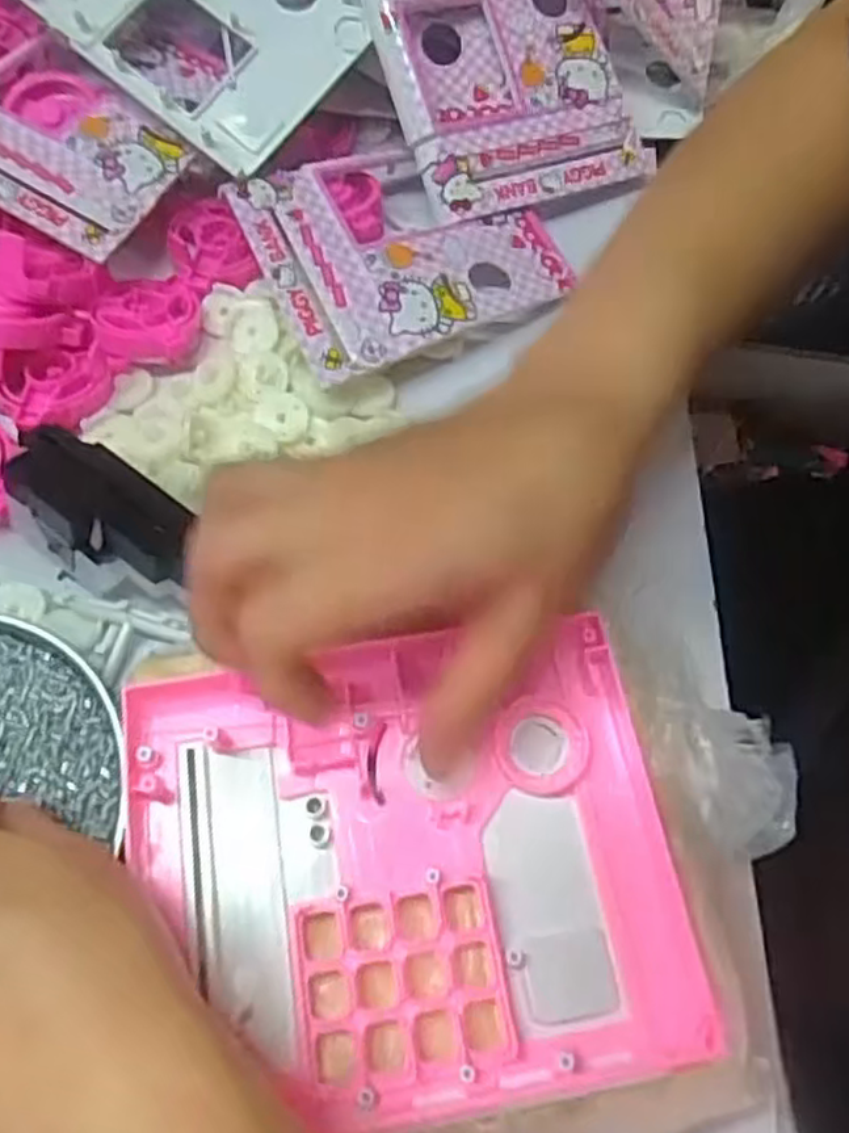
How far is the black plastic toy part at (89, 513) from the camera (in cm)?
33.9
